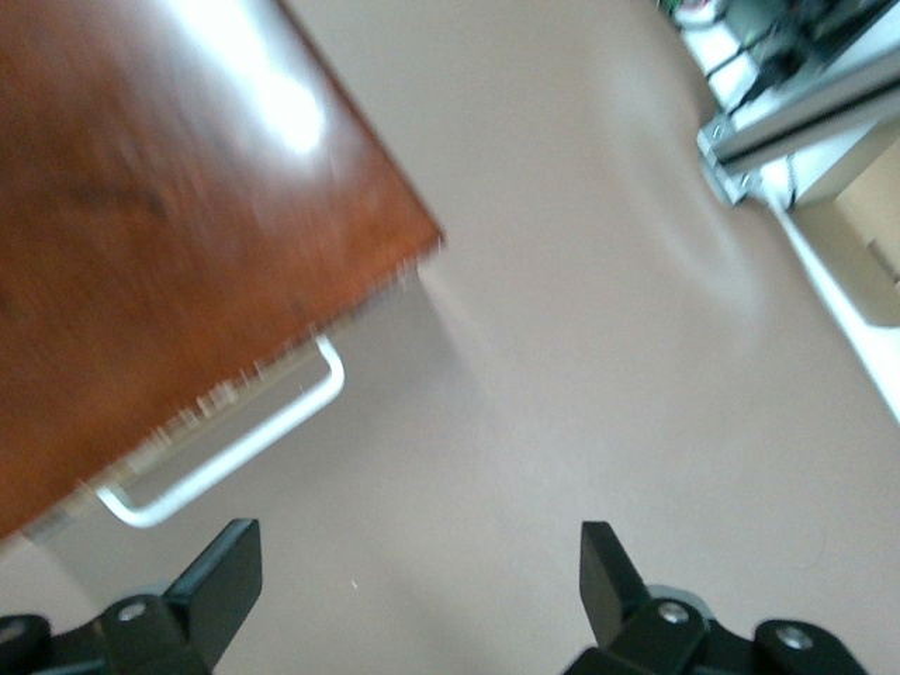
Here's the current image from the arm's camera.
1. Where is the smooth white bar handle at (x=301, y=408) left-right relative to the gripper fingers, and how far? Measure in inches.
5.1 inches left
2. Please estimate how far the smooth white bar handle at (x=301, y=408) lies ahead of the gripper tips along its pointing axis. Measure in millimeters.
~332 millimeters
